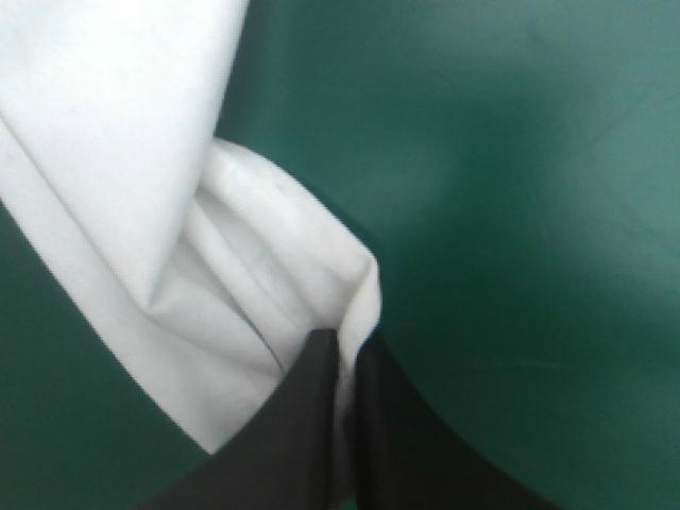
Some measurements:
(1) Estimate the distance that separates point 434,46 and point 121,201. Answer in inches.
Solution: approximately 2.9 inches
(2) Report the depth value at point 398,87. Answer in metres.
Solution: approximately 0.105 metres
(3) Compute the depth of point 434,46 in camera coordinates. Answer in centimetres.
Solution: approximately 10.1 centimetres
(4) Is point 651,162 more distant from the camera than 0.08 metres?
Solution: yes
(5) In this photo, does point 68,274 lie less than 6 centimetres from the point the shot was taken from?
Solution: no
